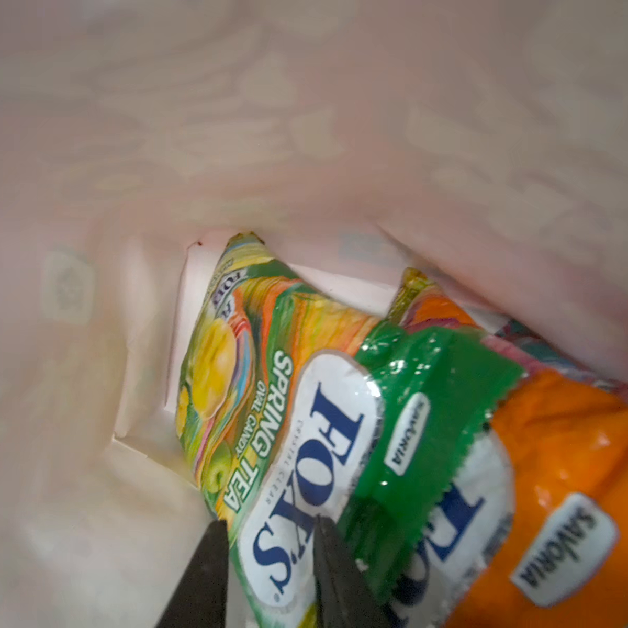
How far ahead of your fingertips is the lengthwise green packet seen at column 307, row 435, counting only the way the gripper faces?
Roughly 3.7 centimetres
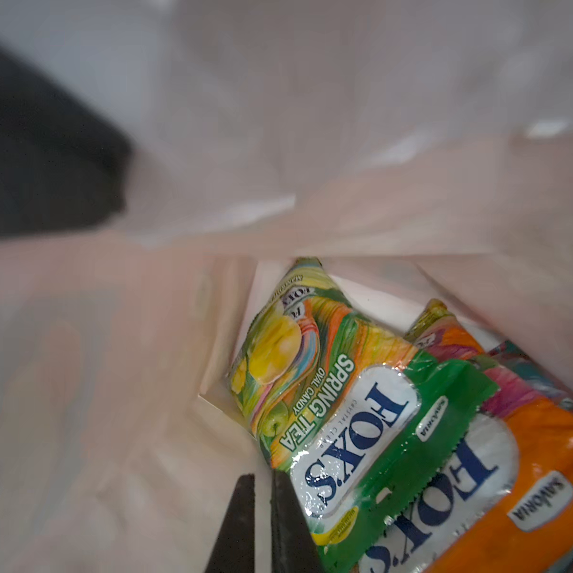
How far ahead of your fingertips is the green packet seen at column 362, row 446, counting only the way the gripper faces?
Roughly 5.3 centimetres
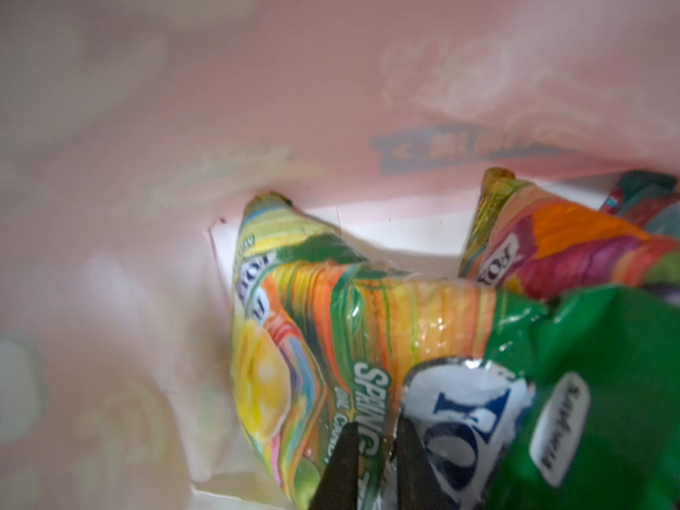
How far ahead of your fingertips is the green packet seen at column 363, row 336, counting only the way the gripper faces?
Roughly 1.0 centimetres
